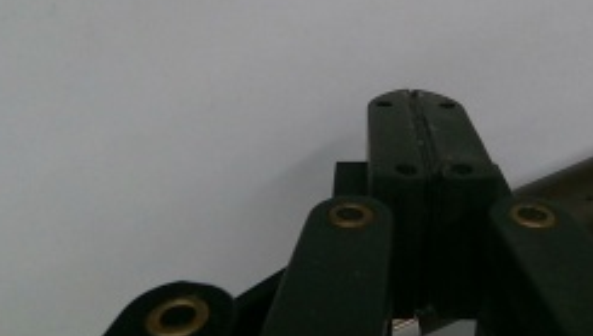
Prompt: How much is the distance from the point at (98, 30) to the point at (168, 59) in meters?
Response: 0.025 meters

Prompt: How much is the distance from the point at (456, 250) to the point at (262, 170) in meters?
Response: 0.062 meters

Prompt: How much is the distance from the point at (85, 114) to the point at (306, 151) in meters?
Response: 0.059 meters

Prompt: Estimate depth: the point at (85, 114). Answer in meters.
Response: 0.145 meters

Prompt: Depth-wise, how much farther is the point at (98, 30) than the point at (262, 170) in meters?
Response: 0.026 meters

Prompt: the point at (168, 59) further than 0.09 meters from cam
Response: yep

